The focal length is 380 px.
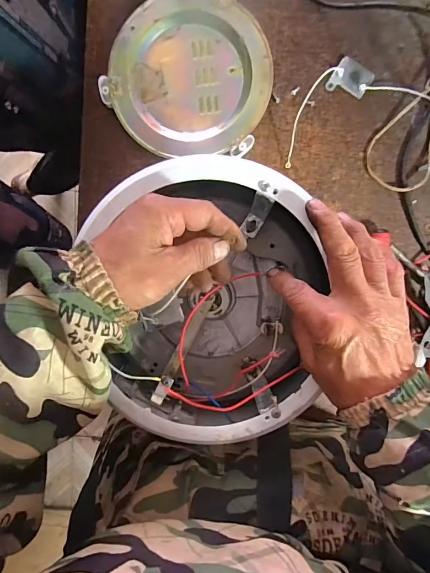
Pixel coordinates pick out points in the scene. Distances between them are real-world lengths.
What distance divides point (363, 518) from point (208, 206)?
310 mm

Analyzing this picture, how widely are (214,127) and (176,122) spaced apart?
0.049m

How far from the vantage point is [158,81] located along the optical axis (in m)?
0.496

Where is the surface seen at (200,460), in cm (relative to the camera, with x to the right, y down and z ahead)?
(-1.4, 16.7, 36.1)

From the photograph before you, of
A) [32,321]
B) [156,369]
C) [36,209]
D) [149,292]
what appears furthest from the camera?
[36,209]

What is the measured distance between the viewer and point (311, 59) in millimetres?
513

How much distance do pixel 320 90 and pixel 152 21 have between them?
0.232 m

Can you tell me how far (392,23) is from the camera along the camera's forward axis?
506 mm

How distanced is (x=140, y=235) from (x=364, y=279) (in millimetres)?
165

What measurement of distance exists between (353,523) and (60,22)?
0.642 m

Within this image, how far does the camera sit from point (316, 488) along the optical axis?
1.124 feet

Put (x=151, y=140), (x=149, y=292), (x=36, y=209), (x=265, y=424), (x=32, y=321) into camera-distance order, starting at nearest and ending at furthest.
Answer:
(x=32, y=321) < (x=149, y=292) < (x=265, y=424) < (x=36, y=209) < (x=151, y=140)

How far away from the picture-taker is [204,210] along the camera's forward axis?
0.285m

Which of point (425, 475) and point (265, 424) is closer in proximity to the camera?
point (425, 475)

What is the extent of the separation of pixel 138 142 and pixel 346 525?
485mm

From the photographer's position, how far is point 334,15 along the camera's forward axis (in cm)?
51.1

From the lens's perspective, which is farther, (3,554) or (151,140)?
(151,140)

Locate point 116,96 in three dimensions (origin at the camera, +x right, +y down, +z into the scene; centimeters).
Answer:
(-12.7, -24.4, 49.3)

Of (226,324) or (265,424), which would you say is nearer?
(265,424)

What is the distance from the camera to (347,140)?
0.502 meters

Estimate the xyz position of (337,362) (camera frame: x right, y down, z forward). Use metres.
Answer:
(0.089, 0.055, 0.276)

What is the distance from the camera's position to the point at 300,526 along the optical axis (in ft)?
1.042

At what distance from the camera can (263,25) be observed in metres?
0.502
